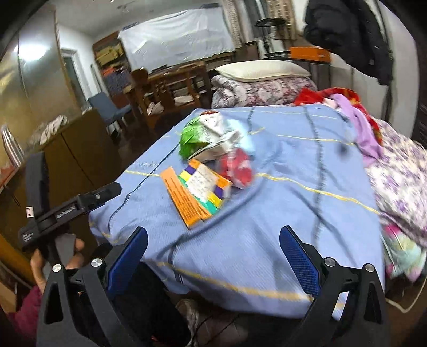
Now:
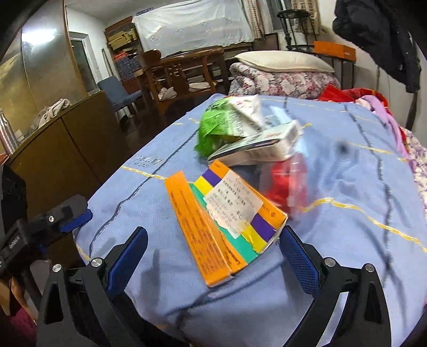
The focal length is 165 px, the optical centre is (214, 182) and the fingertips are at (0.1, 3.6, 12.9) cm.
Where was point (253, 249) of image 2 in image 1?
[215, 206]
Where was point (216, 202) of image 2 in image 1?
[193, 183]
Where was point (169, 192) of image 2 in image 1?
[164, 178]
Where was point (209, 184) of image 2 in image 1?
[189, 174]
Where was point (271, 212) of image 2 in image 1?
[223, 182]
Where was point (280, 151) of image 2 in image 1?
[224, 147]
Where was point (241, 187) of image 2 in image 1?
[207, 172]
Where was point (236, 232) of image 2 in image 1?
[205, 199]
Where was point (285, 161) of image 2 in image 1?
[228, 153]
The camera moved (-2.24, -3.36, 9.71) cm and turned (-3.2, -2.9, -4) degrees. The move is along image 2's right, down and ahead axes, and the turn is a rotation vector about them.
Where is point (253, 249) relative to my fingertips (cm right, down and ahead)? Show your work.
In image 1: (215, 206)
Lens distortion: too large to triangulate
Depth ~ 11.2 cm
Right of the camera ~ 2.9 cm
Down from the camera ~ 5.0 cm
Offset = (right, down, depth) - fingertips = (2.9, 5.0, 11.2) - (0.1, 3.6, 12.9) = (2.8, 1.4, -1.7) cm
Between the fingers? maybe
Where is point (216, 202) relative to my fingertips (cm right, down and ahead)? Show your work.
In image 1: (193, 183)
Lens distortion: small
Corrected for the turn = (193, 183) rotated by (3.2, 2.9, 4) degrees = (202, 173)
Disparity in y = 173 - 202 = -29 px
Pixels from centre = 173 - 182 = -9 px
Depth = (focal length * move down - pixels from centre * move ahead) / disparity = (165 * (-3.36) - (-9) * 9.71) / (-29) = (-554.4 - (-87.39)) / (-29) = -467.01 / (-29) = 16.1 cm
Right of the camera = (x - centre x) * depth / focal length = (216 - 214) * 16.1 / 165 = 0.2 cm
Down from the camera = (y - centre y) * depth / focal length = (202 - 182) * 16.1 / 165 = 2.0 cm
Offset = (right, down, depth) - fingertips = (0.2, 2.0, 16.1) - (0.1, 3.6, 12.9) = (0.1, -1.6, 3.2) cm
Between the fingers? no
